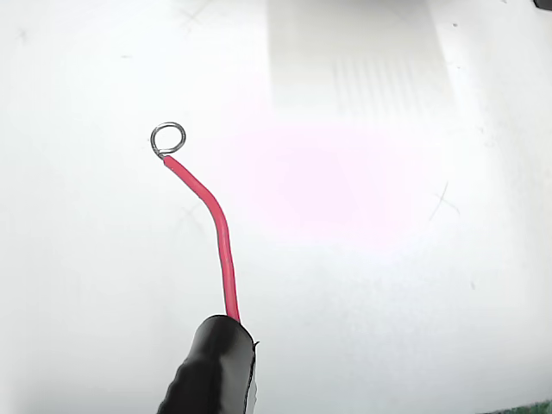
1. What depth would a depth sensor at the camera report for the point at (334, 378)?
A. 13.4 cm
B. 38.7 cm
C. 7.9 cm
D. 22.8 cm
D
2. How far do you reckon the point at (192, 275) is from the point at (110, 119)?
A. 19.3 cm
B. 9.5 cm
B
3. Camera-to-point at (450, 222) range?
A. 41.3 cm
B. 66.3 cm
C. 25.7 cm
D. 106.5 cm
C
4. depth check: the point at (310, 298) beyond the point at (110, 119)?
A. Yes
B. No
B
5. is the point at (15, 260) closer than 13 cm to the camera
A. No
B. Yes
A
